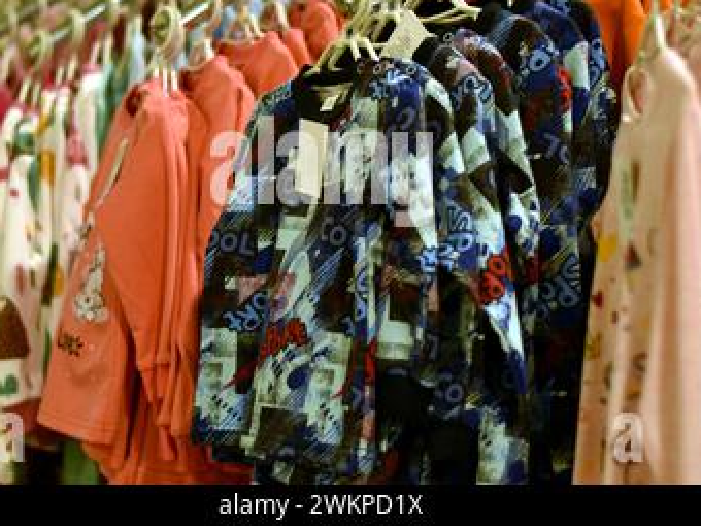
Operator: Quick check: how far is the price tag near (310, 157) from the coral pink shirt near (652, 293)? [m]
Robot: Just about 0.432 meters.
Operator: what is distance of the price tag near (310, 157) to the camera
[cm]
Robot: It's roughly 185.2 centimeters from the lens.
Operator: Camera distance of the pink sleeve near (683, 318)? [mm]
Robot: About 1534 millimeters from the camera.
